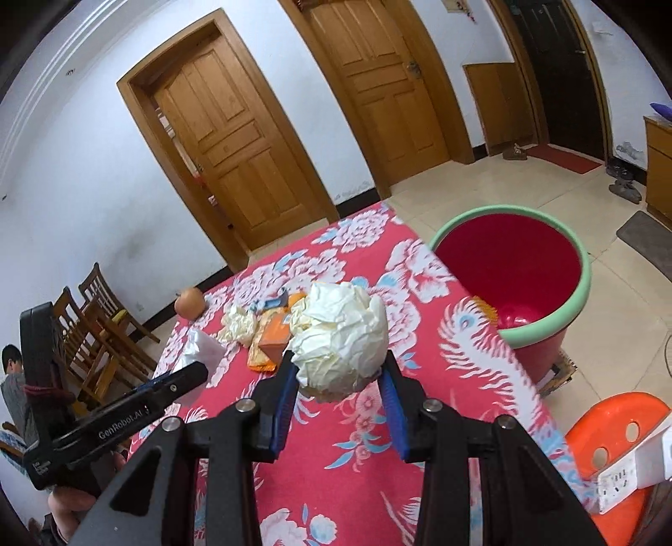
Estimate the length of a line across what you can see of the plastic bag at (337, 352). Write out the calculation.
Physical size ≈ 5.5 cm
Endpoints: (337, 284), (337, 400)
Size in the image = 400 - 284 = 116 px
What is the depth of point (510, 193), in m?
1.28
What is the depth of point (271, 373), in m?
0.29
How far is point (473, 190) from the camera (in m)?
1.49
